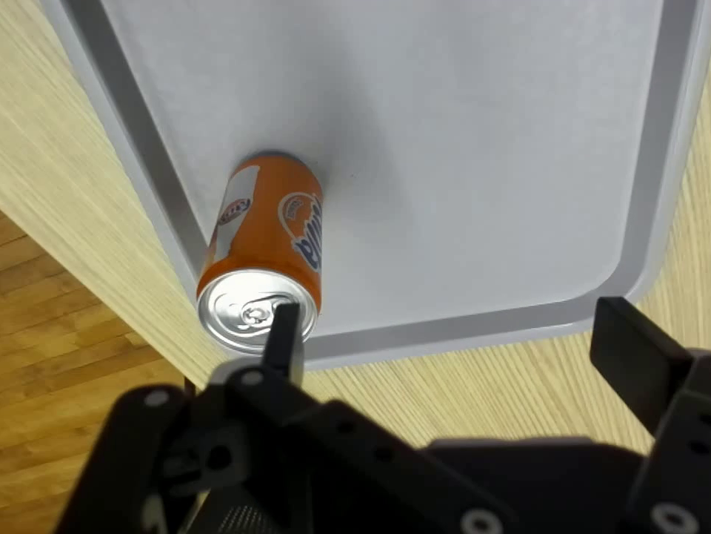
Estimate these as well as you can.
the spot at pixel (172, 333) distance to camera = 398mm
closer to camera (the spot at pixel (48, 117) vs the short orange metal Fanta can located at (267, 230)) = The short orange metal Fanta can located at (267, 230)
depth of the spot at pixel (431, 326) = 395mm
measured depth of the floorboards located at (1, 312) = 1343mm
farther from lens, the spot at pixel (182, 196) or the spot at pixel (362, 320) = The spot at pixel (362, 320)
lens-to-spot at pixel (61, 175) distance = 312mm
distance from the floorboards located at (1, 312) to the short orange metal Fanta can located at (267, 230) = 1394mm
